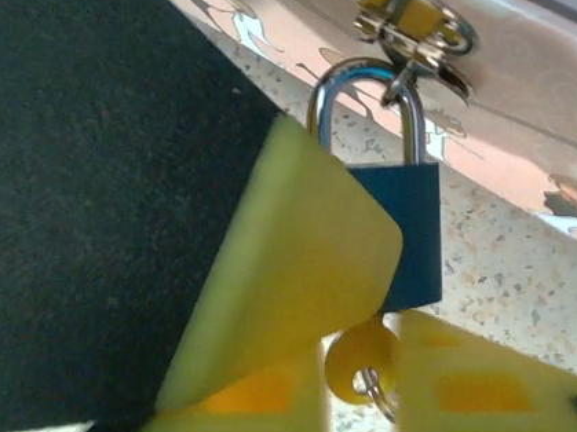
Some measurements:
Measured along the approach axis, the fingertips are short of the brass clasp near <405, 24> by 0.014 metres.
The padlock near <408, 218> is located 0.024 metres from the end effector's fingertips.
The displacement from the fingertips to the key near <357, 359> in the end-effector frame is 0.001 metres left, 0.000 metres down and 0.004 metres back.
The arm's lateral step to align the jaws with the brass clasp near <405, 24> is 0.007 metres right.
